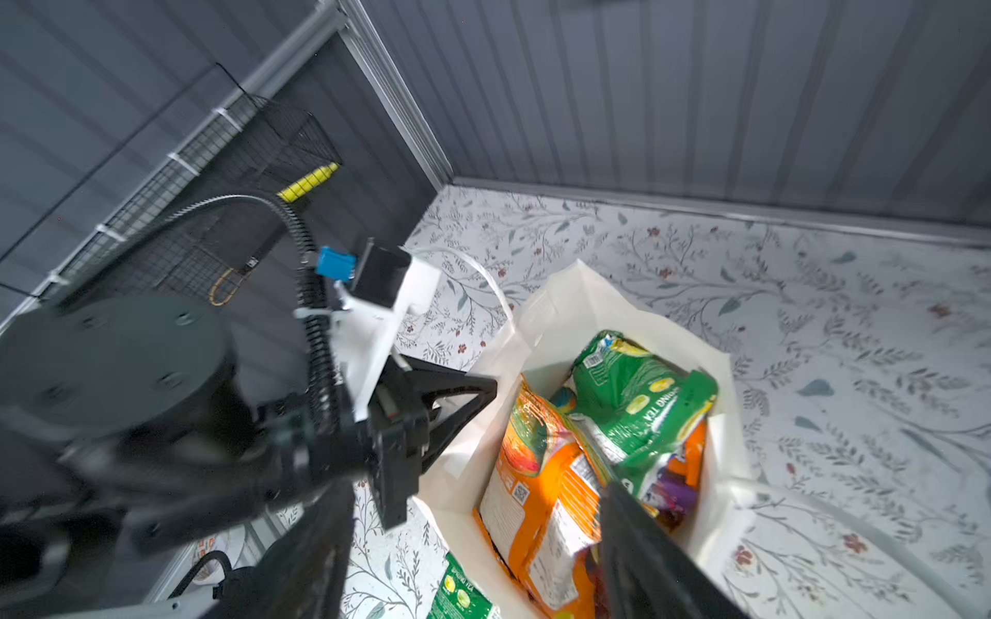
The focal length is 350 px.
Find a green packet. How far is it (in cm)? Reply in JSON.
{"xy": [631, 405], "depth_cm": 26.0}
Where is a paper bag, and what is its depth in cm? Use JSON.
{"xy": [576, 306], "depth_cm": 28.7}
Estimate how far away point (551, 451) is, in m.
0.26
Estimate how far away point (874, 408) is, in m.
0.35
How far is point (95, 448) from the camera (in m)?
0.11
